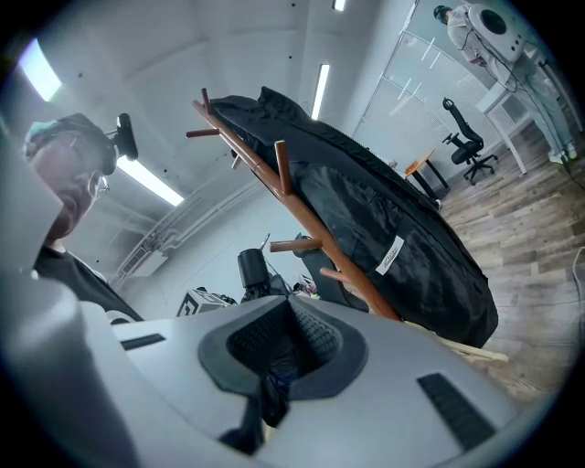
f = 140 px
Between the spot at 185,163 and the spot at 213,269, the one that lies farther from the camera is the spot at 213,269.
Seen from the camera, the spot at 175,194 lies at a depth of 177cm.
The spot at 200,149 and the spot at 243,203 differ in depth, and the closer of them is the spot at 200,149.
The camera is separated from the spot at 211,219 by 303cm.
In camera coordinates, the spot at 173,310 has a depth of 252cm.
distance from the spot at 200,149 to the spot at 173,310 is roughly 383cm
The real-world distance between the spot at 213,269 and the spot at 175,194 is approximately 182cm.
